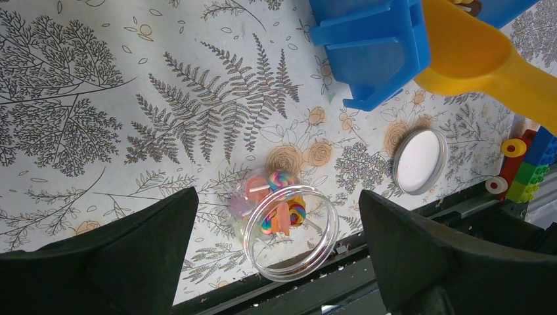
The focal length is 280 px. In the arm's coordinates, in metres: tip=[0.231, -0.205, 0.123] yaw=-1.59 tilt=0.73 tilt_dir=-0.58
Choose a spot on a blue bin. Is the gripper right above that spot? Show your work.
Blue bin: at (368, 46)
Going straight down, the gripper lands at: (221, 150)
Offset right in the image ≈ 0.088 m
Offset up in the image ≈ 0.083 m
Image right, in the arm's axes = (cos(yaw), sin(yaw)) = (cos(-1.59), sin(-1.59)) = (-0.019, -1.000)
Image up, in the arm's axes = (-sin(yaw), cos(yaw)) = (1.000, -0.019)
Move = offset right × image right + offset up × image up = 0.088 × (-0.019, -1.000) + 0.083 × (1.000, -0.019) = (0.081, -0.090) m
New position = tip + move = (0.231, -0.205) + (0.081, -0.090) = (0.312, -0.295) m
Length of the move = √(0.081² + (-0.090)²) = 0.121 m
Lined up (within 0.02 m)? 0.121 ≥ 0.02, so no
